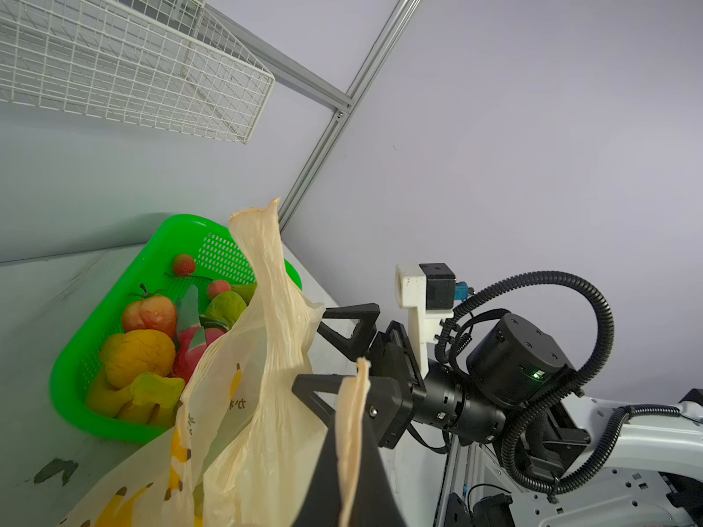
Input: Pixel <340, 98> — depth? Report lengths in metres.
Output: 0.69m.
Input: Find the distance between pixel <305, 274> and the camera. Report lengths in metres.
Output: 0.83m.
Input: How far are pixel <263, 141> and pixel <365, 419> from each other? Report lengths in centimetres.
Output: 66cm.
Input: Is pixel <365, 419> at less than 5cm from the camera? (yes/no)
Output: No.
